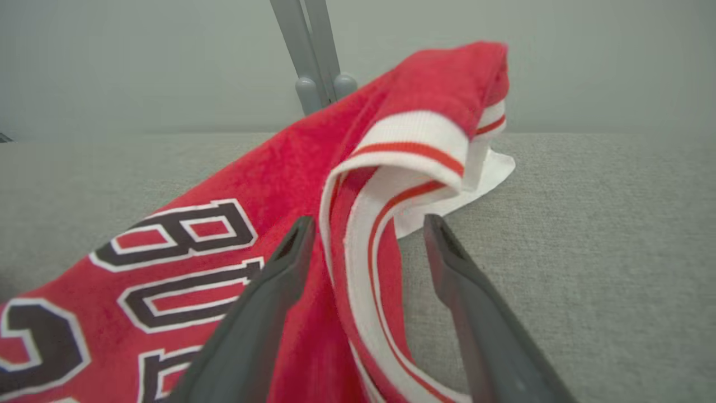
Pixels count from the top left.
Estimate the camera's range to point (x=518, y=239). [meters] 0.160 m
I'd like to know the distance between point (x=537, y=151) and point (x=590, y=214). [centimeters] 5.8 cm
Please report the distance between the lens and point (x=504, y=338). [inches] 2.4 in
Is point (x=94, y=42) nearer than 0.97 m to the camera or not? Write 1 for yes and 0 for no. 1
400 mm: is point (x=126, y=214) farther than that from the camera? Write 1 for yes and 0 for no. 0
